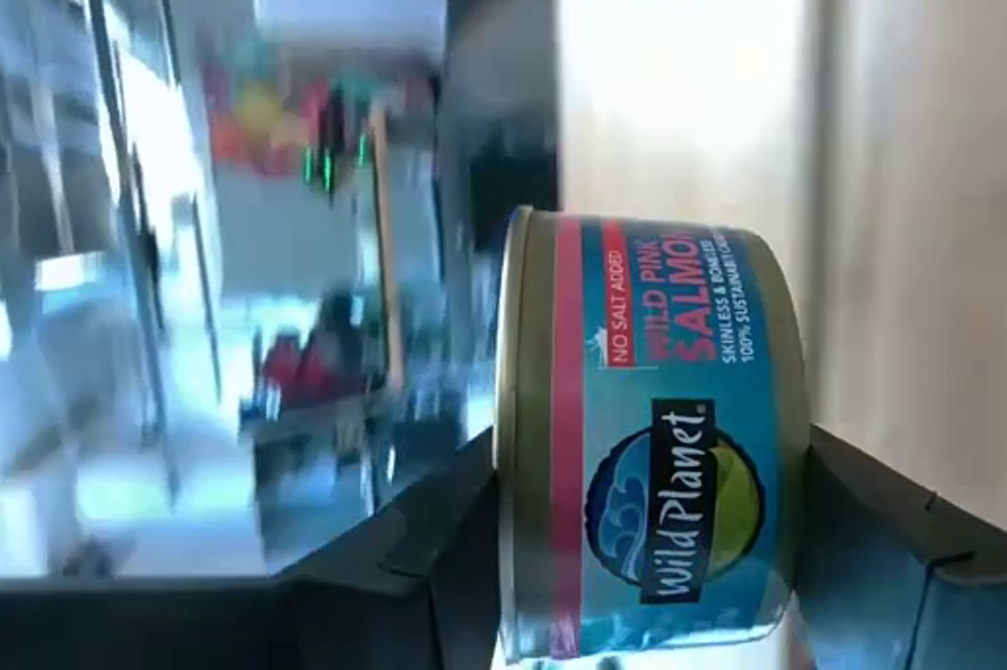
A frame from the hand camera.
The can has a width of five centimetres.
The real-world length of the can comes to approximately seven centimetres.
